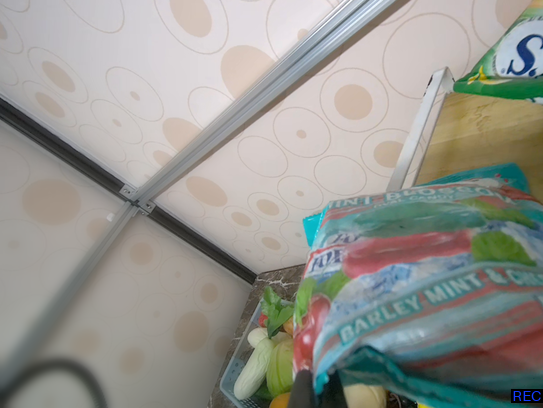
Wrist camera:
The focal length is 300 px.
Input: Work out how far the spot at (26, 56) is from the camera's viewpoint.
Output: 624 millimeters
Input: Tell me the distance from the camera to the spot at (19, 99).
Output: 737 millimeters
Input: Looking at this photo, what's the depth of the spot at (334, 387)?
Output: 71 millimeters
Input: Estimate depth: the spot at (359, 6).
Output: 317 millimeters
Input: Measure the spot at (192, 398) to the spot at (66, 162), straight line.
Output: 657 millimeters
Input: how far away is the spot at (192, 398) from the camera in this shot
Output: 856 millimeters
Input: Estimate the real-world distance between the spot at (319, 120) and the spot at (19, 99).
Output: 663 millimeters
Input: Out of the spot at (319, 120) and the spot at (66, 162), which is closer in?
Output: the spot at (319, 120)
